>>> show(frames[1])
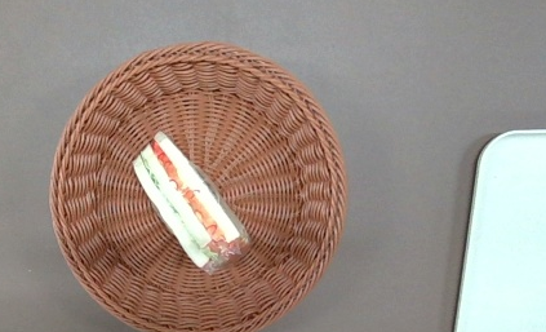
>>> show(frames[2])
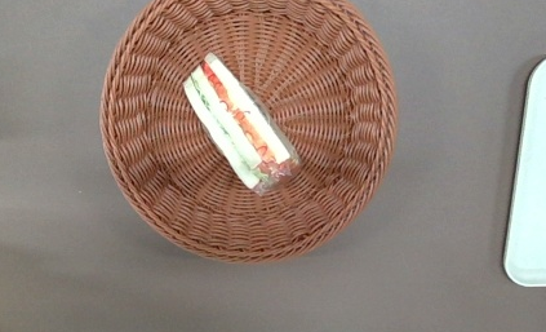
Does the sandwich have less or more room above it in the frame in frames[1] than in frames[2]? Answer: More.
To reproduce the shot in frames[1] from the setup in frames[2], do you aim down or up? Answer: Up.
